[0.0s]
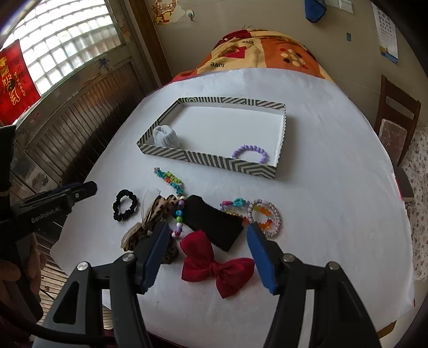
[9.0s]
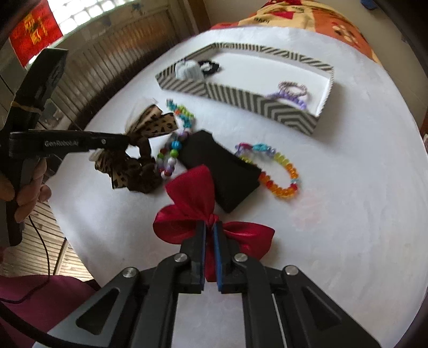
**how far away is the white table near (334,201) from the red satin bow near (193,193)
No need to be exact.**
Around 6in.

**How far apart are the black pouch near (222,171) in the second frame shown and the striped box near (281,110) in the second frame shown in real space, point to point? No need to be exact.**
Around 5in.

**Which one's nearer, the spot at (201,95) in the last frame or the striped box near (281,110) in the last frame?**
The striped box near (281,110) in the last frame.

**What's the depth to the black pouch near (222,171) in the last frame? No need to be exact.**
Around 6in.

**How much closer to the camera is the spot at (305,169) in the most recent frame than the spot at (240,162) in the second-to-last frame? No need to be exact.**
5in.

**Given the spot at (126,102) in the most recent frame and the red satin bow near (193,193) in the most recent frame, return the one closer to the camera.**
The red satin bow near (193,193) in the most recent frame.

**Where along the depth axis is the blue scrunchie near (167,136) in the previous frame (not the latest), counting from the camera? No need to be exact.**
Around 14in.

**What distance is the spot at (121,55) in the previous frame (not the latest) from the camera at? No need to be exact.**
Around 20in.

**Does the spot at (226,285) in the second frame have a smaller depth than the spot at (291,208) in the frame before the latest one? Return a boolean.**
True

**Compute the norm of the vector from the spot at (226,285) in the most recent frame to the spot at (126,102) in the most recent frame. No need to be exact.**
Around 17in.

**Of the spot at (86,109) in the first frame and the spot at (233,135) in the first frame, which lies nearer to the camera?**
The spot at (233,135) in the first frame.

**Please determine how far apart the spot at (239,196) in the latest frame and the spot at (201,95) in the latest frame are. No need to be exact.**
Around 8in.

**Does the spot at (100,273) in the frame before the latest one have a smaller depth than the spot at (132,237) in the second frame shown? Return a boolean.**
True

